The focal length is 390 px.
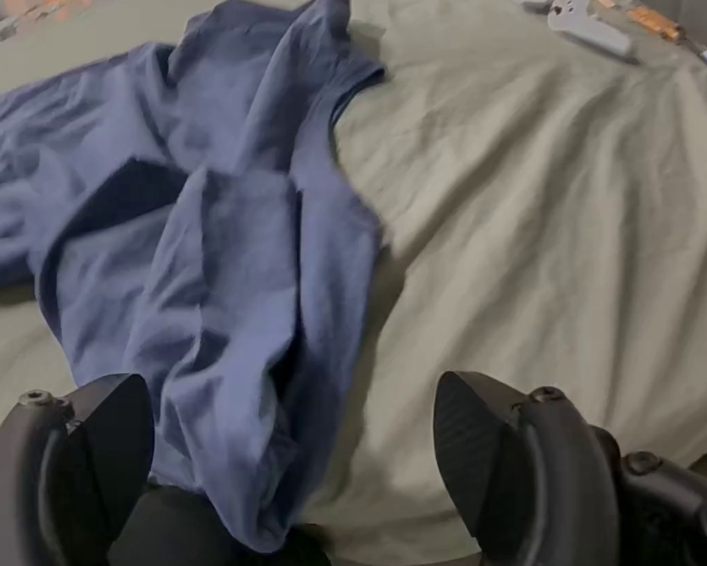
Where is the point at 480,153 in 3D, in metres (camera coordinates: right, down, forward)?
(0.091, -0.086, 0.255)

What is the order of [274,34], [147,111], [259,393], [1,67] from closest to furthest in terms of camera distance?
1. [259,393]
2. [147,111]
3. [274,34]
4. [1,67]

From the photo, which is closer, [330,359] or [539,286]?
[330,359]

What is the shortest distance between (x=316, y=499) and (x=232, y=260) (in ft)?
0.38

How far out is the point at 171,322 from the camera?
157 mm

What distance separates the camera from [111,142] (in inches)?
10.50

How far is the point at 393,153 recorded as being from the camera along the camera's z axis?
10.26 inches

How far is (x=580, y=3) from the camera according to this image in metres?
0.35

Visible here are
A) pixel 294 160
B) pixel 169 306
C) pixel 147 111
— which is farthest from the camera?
pixel 147 111

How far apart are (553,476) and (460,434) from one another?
3.9cm

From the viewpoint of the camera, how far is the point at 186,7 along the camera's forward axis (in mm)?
537

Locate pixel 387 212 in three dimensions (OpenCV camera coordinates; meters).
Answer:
(0.021, -0.041, 0.229)

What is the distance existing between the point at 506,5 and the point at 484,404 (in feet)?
1.87

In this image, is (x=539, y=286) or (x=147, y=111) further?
(x=147, y=111)

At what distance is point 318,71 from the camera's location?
30.2 cm

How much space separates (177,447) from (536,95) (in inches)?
14.25

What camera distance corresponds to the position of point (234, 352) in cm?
15.5

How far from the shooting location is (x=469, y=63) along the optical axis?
33.3cm

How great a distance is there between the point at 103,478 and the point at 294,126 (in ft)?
0.86

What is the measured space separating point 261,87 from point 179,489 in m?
0.28

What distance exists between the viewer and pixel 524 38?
366mm

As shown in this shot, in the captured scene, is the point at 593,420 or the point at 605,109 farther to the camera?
the point at 605,109

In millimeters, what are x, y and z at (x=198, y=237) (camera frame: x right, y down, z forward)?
(-74, -20, 176)
